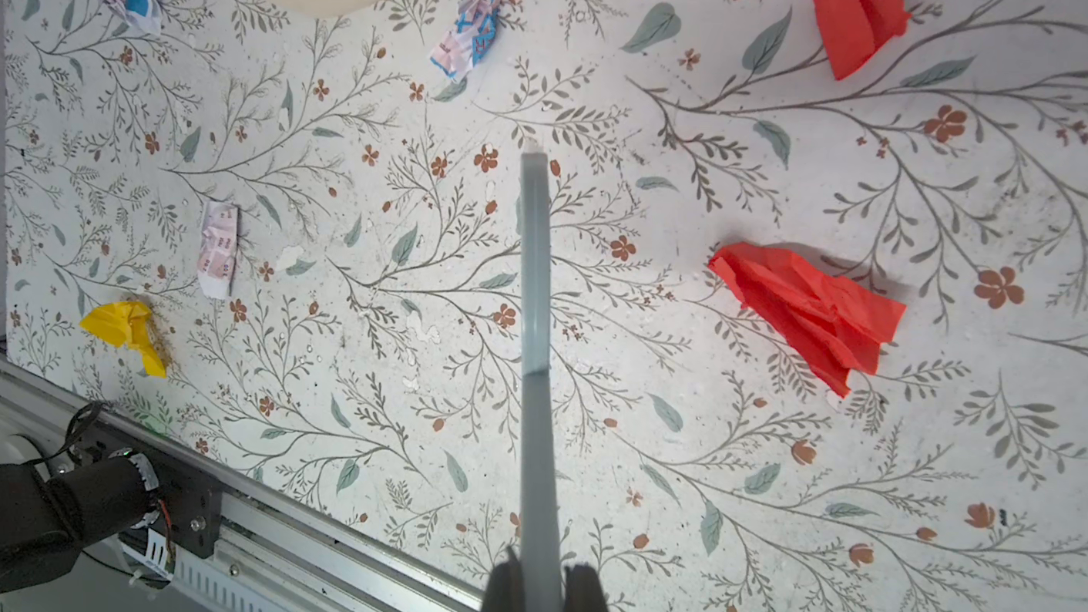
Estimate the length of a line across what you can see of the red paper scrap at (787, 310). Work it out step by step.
Physical span ≈ 8.5 cm
Opposite edges: (722, 279), (879, 354)
Span in pixels = √((879 - 722)² + (354 - 279)²) = 174 px
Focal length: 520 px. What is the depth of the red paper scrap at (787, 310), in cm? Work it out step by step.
Distance = focal length × physical span / span in pixels = 520 × 8.5 / 174 = 25.4 cm
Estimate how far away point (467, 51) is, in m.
0.329
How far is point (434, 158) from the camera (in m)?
0.349
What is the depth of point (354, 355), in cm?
39.0
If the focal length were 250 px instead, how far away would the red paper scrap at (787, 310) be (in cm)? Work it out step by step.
Distance = focal length × physical span / span in pixels = 250 × 8.5 / 174 = 12.2 cm
